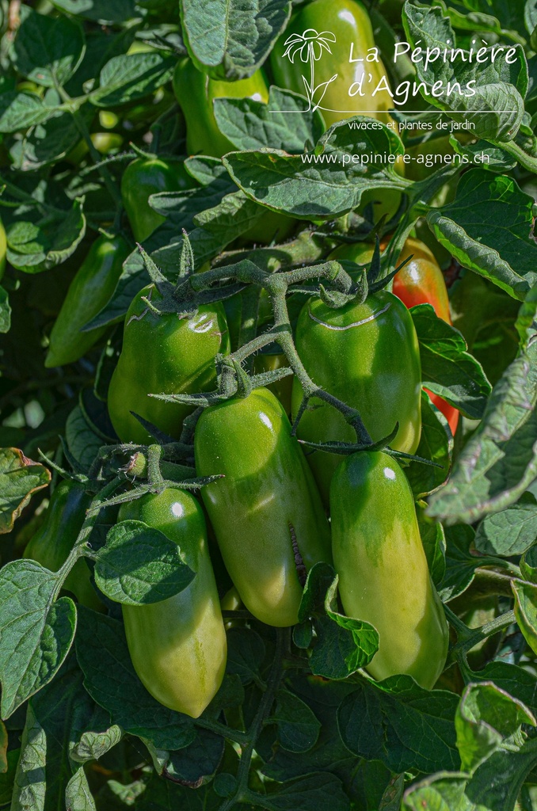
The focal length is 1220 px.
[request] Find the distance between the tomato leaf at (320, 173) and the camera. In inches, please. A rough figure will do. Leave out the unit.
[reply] 20
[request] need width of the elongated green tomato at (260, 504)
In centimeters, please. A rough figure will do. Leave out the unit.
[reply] 4
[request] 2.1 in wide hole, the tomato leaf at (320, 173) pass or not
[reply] Yes
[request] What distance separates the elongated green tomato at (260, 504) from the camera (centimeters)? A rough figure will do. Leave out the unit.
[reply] 47
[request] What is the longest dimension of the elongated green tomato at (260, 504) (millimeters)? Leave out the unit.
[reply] 90
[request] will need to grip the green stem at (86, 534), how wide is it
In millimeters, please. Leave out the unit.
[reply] 4
